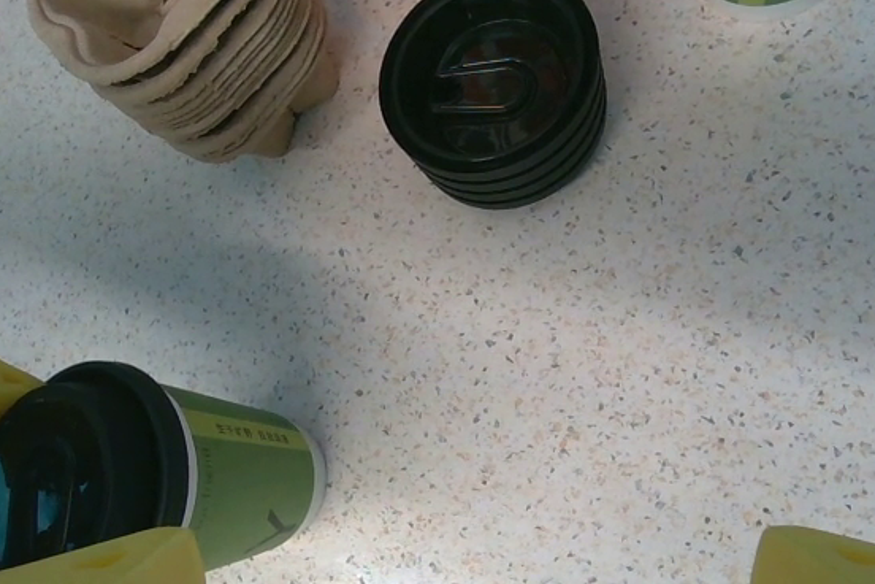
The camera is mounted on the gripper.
Q1. Should I advise someone starting from the black lid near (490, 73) to search to the left in the image for the cup? Return JSON.
A1. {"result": "yes"}

Q2. To widen the gap between the cup and the black lid by moving only the cup, should it be shoved left or right in the image? Return JSON.
A2. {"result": "left"}

